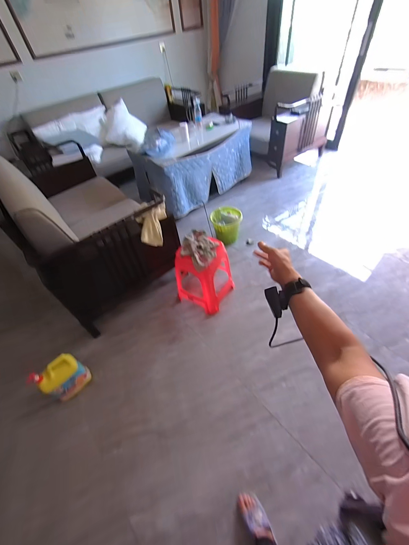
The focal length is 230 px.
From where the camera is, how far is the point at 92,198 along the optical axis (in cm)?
221.0

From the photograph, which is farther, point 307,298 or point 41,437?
point 41,437

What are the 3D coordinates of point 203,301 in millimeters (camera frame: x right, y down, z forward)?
(-8, 222, 1783)

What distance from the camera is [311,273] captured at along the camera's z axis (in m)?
2.025

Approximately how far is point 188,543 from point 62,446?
31.30 inches

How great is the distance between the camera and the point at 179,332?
1.691m

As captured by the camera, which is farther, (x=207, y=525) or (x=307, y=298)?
(x=207, y=525)

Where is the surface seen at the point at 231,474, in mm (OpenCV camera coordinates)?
(132, 1006, 1161)

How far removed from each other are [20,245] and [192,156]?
5.492ft

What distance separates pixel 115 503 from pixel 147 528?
19.4 centimetres

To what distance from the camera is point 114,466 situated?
4.106ft

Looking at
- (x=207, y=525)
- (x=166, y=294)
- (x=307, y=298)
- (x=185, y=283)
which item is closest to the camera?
(x=307, y=298)

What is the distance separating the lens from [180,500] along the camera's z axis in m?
1.146

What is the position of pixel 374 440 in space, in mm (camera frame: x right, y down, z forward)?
(171, 170, 236)

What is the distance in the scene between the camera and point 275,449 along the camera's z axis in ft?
3.998

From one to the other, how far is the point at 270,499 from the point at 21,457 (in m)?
1.272

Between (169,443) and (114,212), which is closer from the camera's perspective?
(169,443)

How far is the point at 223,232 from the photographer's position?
2.118m

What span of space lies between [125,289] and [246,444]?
120.3 cm

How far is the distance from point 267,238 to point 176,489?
1.971 m

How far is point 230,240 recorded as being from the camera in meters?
2.169

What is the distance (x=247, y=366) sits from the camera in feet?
4.900

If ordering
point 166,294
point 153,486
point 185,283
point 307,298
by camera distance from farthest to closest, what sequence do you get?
point 185,283, point 166,294, point 153,486, point 307,298
